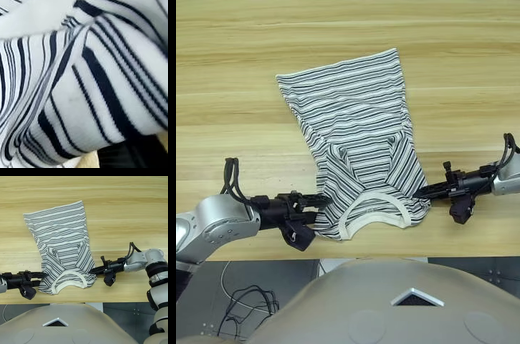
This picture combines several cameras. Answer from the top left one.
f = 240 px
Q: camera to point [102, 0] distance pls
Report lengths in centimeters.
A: The camera is 8.5cm from point [102, 0].
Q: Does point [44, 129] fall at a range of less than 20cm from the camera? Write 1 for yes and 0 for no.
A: 1
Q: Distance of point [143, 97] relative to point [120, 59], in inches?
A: Looks like 0.5in.
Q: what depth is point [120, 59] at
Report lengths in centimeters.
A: Around 7.2cm.
